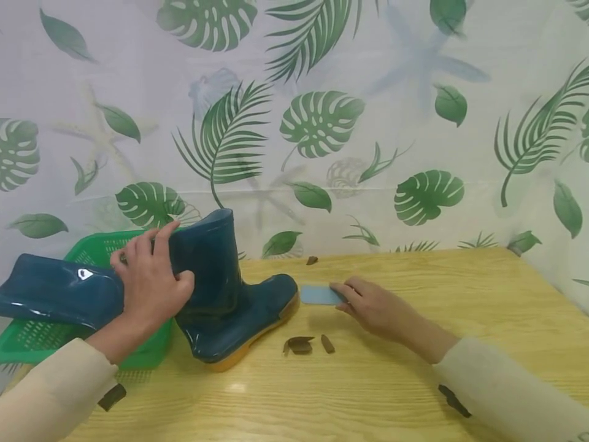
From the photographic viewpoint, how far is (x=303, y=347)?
54.9 cm

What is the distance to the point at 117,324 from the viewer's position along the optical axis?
362 mm

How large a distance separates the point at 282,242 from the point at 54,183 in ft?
1.647

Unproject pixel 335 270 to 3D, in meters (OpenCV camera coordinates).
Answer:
(0.089, 0.122, 0.722)

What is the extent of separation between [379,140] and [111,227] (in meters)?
0.610

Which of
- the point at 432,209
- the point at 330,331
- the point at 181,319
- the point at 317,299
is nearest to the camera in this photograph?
the point at 181,319

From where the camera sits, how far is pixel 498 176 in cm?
67.4

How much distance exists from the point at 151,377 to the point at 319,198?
0.474 m

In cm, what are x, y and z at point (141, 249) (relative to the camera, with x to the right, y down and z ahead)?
(-20.7, 4.2, 41.1)

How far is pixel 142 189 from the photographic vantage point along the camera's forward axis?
2.126 ft

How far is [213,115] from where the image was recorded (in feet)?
1.854

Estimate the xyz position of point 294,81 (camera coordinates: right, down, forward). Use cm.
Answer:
(-0.1, -25.9, 53.3)

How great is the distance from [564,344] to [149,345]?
689mm

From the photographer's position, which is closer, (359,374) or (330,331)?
(359,374)

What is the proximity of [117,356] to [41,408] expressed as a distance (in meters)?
0.078

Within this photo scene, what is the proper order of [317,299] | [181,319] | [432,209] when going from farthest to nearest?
1. [432,209]
2. [317,299]
3. [181,319]

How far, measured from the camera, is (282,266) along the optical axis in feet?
2.440

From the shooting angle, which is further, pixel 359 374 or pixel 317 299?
pixel 317 299

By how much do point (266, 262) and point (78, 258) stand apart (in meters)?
0.415

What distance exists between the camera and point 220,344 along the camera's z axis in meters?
0.503

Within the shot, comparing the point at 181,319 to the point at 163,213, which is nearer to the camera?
the point at 181,319

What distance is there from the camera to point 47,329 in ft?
1.703

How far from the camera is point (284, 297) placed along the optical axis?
0.594 m
